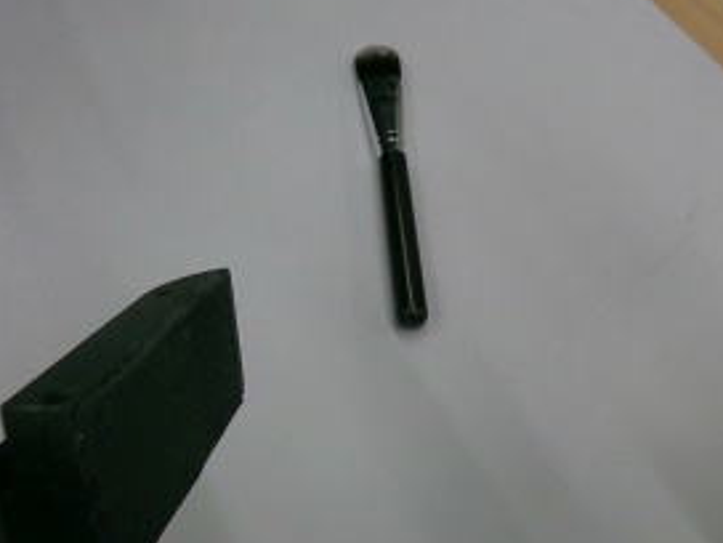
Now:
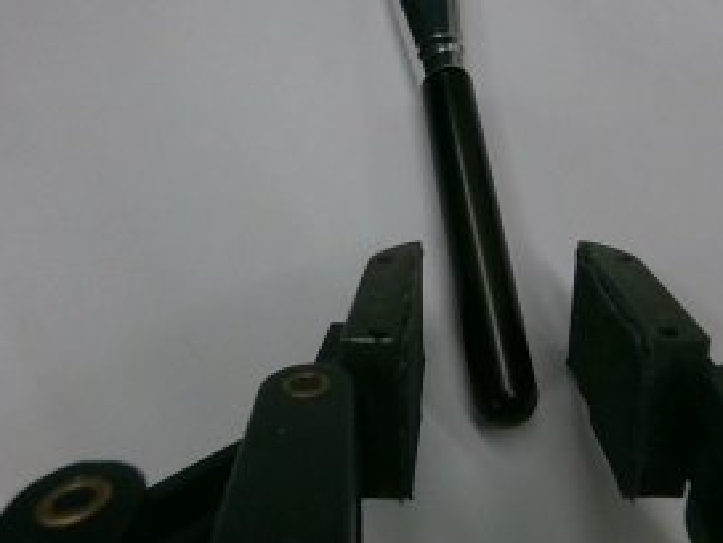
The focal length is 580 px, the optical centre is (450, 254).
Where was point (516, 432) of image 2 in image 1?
[417, 332]
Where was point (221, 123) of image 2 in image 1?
[263, 164]
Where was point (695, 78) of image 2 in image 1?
[529, 171]
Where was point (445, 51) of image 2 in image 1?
[393, 141]
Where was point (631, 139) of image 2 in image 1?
[491, 199]
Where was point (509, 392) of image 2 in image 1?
[414, 311]
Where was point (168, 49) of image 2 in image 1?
[231, 117]
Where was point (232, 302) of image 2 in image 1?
[268, 259]
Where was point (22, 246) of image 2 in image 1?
[146, 218]
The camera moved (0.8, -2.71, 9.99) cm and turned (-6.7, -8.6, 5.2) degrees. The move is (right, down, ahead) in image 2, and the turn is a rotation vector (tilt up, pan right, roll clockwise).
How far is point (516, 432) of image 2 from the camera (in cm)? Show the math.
Same point in image 1: (417, 332)
Lens distortion: small
With the camera's turn undone = (417, 332) rotated by (6.7, 8.6, -5.2) degrees = (508, 263)
Parallax in y = 263 - 432 = -169 px
Pixels from centre = 263 - 254 = 9 px
Depth = (focal length · move down - pixels from centre · move ahead) / parallax = (580 · (-2.71) - 9 · 9.99) / (-169) = (-1571.8 - 89.91) / (-169) = -1661.71 / (-169) = 9.8 cm
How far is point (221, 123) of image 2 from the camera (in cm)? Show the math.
Same point in image 1: (263, 164)
Lens distortion: small
With the camera's turn undone = (263, 164) rotated by (6.7, 8.6, -5.2) degrees = (342, 111)
Parallax in x = 342 - 221 = 121 px
Pixels from centre = 342 - 450 = -108 px
Depth = (focal length · move right - pixels from centre · move ahead) / parallax = (580 · 0.8 - (-108) · 9.99) / 121 = (464 - (-1078.92)) / 121 = 1542.92 / 121 = 12.8 cm
